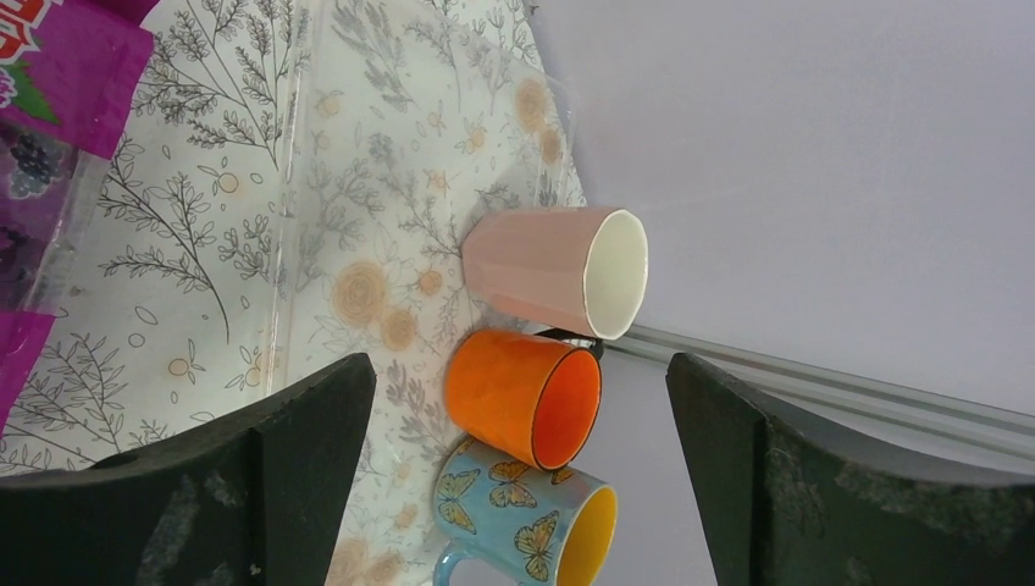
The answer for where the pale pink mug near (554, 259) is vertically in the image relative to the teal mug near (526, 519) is up.
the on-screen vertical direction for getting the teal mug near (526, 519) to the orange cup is up
